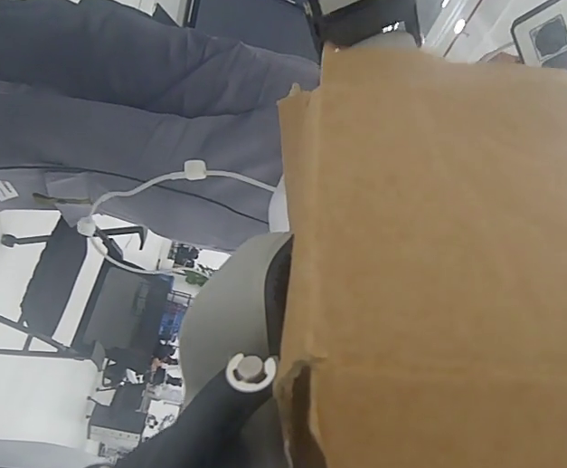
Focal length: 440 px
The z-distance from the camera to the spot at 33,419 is 9.1 ft.
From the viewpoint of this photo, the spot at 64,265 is 5.3 ft away.
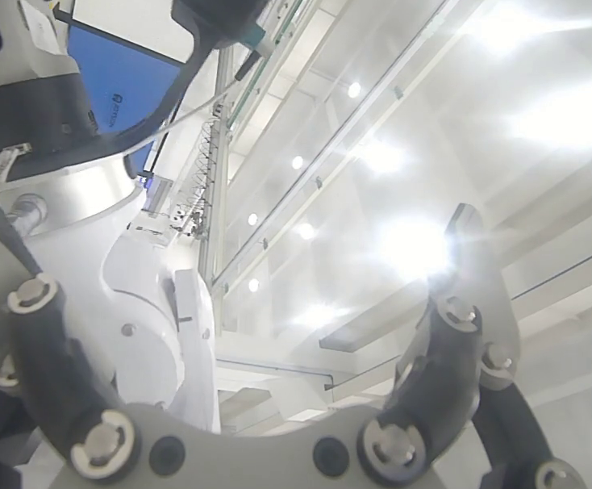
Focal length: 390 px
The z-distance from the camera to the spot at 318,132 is 19.7 ft.
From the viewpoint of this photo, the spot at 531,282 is 18.2 ft away.
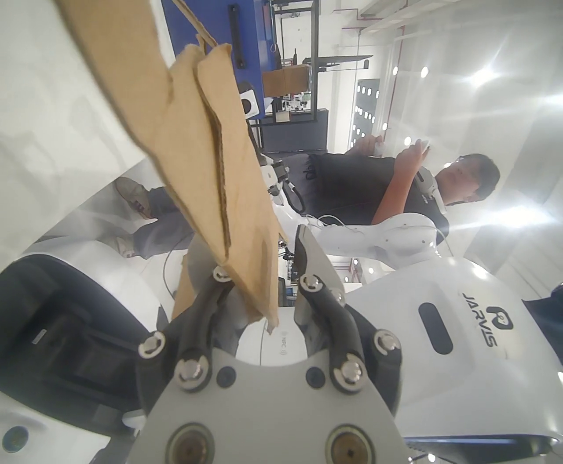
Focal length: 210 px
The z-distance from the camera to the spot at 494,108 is 12.2 ft.
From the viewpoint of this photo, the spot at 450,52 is 13.8 ft away.
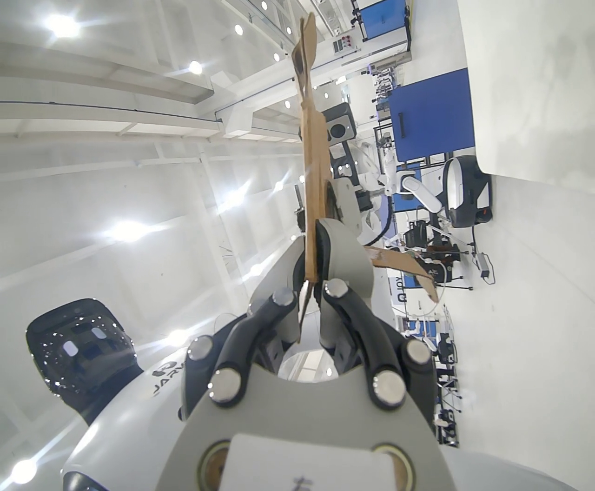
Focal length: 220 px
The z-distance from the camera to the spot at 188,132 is 15.0 ft.
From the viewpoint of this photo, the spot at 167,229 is 14.2 ft away.
